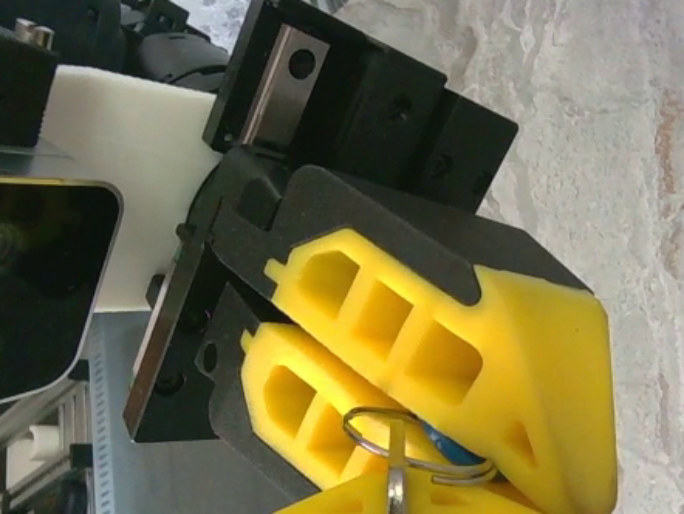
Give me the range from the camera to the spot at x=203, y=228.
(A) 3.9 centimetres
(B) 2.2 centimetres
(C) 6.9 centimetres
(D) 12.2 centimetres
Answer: D
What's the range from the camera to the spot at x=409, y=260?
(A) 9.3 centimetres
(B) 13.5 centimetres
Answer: A
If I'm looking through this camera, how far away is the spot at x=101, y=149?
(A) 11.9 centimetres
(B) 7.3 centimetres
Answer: A
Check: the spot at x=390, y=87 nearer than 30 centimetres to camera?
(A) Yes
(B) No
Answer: A
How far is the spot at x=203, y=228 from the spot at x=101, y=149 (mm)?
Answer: 24 millimetres
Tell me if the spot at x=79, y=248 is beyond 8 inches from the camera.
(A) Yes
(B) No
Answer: B
